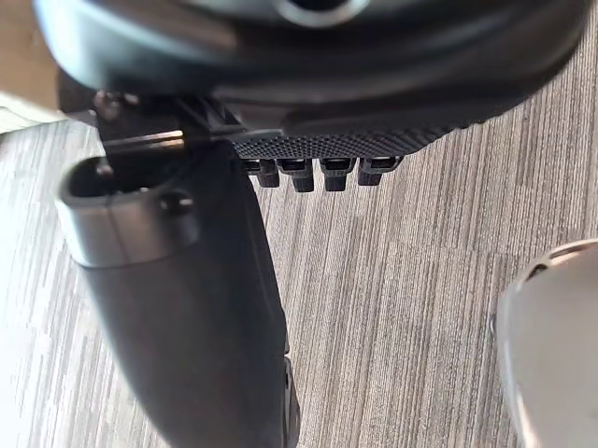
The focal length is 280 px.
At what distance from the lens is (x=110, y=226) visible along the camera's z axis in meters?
0.040

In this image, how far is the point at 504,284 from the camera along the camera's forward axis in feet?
1.777

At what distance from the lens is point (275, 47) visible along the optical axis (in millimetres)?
37

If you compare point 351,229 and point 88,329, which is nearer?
point 351,229

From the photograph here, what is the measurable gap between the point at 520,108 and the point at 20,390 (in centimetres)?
209.4

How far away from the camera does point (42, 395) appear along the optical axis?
3.741 feet

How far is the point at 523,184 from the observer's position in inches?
21.63

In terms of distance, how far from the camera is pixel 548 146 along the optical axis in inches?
21.28

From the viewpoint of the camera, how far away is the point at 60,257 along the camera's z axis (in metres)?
1.217

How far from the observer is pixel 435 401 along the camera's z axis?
56.4 centimetres

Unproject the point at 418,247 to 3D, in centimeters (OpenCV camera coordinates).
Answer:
(24.6, 4.2, 61.5)

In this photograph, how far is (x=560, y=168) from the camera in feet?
1.733

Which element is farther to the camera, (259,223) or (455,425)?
(455,425)

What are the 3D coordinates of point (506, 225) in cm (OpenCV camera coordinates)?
(39.5, -0.6, 55.3)

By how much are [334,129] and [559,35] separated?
34 mm

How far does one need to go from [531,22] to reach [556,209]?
65.4 cm

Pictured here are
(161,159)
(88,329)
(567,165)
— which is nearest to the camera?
(161,159)

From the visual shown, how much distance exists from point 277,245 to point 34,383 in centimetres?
133.1

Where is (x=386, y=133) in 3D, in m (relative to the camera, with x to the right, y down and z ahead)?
(0.018, -0.021, 0.062)

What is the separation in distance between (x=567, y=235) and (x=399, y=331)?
0.361m

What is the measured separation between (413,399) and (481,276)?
0.289m

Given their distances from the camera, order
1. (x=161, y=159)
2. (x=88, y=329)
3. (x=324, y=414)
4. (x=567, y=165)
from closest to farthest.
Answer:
(x=161, y=159) → (x=567, y=165) → (x=324, y=414) → (x=88, y=329)

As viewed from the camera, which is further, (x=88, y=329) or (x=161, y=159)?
(x=88, y=329)
